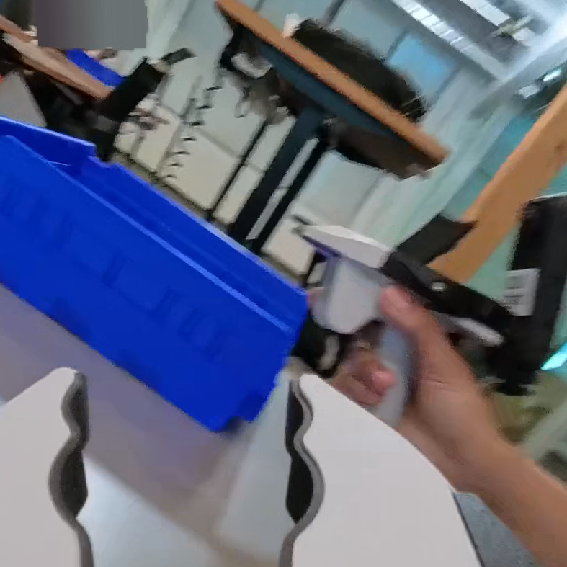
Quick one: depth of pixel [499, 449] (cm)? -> It's roughly 38.8 cm from the lens.
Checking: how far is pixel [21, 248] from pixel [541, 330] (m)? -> About 0.368 m.
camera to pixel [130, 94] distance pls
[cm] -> Its depth is about 353.2 cm.
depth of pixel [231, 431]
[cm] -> Roughly 46.2 cm.
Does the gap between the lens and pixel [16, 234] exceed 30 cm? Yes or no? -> Yes
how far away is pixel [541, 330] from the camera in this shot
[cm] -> Pixel [541, 330] sits about 40.8 cm away.
